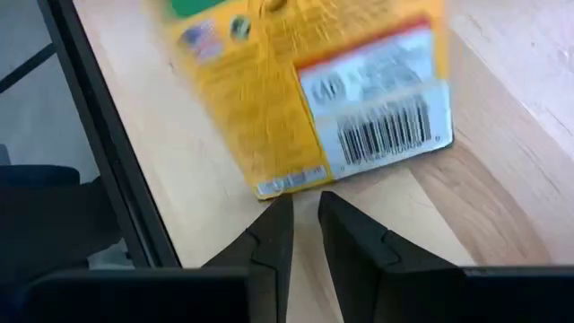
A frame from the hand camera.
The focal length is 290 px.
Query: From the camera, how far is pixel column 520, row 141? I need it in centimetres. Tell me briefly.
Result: The depth of pixel column 520, row 141 is 9.3 cm.
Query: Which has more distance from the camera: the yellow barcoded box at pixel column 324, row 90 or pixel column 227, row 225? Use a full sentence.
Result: Out of pixel column 227, row 225 and the yellow barcoded box at pixel column 324, row 90, the one further from the camera is pixel column 227, row 225.
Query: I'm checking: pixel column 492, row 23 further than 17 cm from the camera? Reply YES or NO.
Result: NO
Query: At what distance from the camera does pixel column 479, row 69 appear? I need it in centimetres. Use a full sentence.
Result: Pixel column 479, row 69 has a depth from the camera of 10.0 cm.
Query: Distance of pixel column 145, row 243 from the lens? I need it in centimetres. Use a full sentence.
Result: Along the camera's viewing axis, pixel column 145, row 243 is 11.9 cm out.
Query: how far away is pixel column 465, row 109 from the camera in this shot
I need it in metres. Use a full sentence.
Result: Measured from the camera, pixel column 465, row 109 is 0.099 m away.
